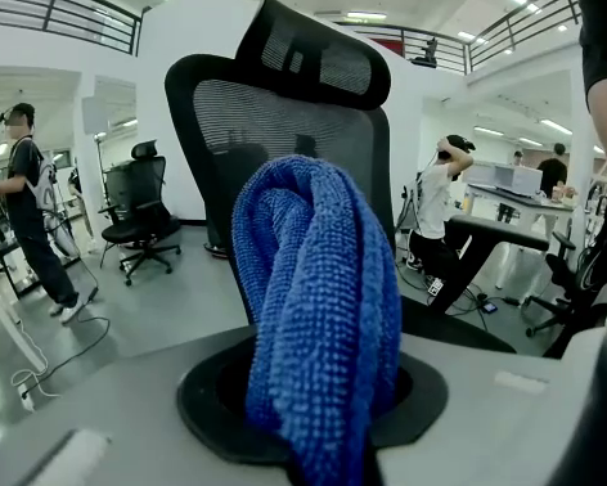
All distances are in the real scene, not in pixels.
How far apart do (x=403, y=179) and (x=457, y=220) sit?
2018mm

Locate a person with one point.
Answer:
[30, 215]

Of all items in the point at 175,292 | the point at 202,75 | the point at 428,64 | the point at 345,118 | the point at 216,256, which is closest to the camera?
the point at 202,75

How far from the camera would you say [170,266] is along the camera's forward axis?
1578mm

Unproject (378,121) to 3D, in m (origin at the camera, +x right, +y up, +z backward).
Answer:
(0.194, 0.311, -0.424)

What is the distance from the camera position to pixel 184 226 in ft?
8.543

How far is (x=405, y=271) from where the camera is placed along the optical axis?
5.177ft

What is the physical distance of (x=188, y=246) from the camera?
2.055 metres

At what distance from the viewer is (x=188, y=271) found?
5.307 feet

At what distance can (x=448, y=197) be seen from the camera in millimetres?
1273

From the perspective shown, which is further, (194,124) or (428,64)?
(428,64)

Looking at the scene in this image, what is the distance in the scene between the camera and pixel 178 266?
1.679m

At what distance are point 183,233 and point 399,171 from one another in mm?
2871

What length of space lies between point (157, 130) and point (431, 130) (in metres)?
5.777

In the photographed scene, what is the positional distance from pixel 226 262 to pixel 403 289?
155.1 cm

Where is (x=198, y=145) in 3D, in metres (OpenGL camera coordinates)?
(-0.137, 0.124, -0.216)

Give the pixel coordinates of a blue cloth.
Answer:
(318, 318)

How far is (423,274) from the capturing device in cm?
151.7
